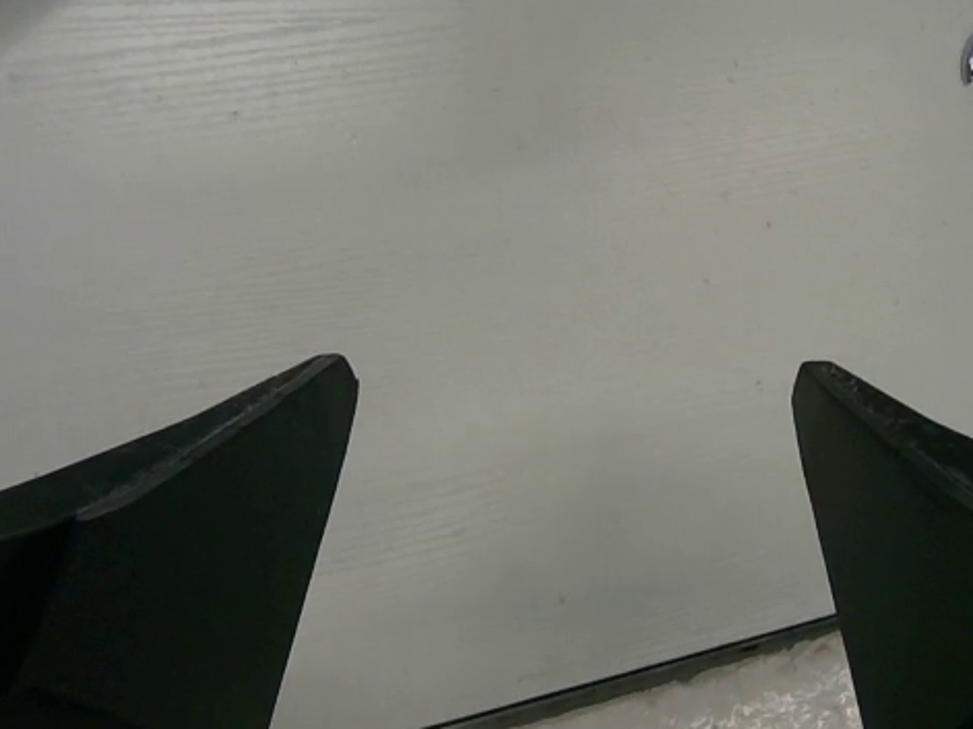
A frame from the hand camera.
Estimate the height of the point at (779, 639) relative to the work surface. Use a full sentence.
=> The point at (779, 639) is 0.0 centimetres above the work surface.
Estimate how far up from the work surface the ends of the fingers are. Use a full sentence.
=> The tool tip's height over the work surface is 19.5 centimetres.
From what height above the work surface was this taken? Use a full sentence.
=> The lens's height over the work surface is 34.0 centimetres.
